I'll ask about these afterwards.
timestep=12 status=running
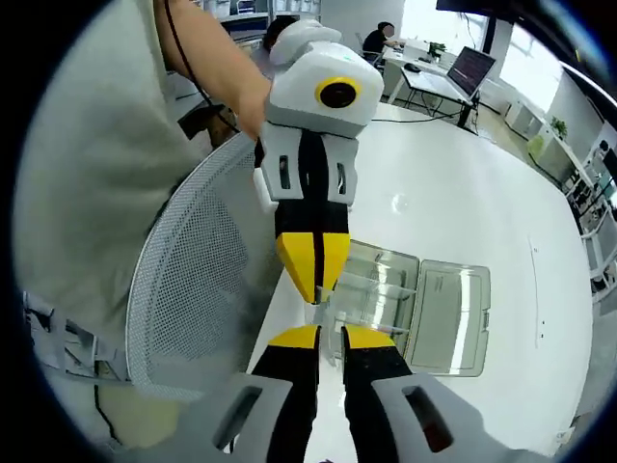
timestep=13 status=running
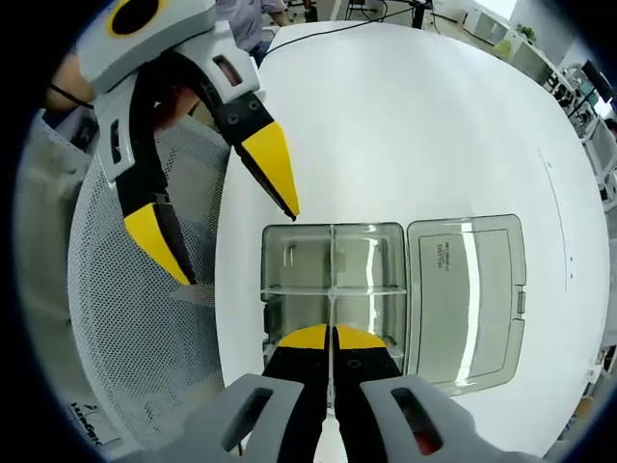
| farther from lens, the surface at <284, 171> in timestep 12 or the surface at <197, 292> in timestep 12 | the surface at <197, 292> in timestep 12 |
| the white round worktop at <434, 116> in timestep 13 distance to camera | 23 cm |
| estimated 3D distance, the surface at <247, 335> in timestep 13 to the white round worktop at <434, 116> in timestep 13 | 38 cm |
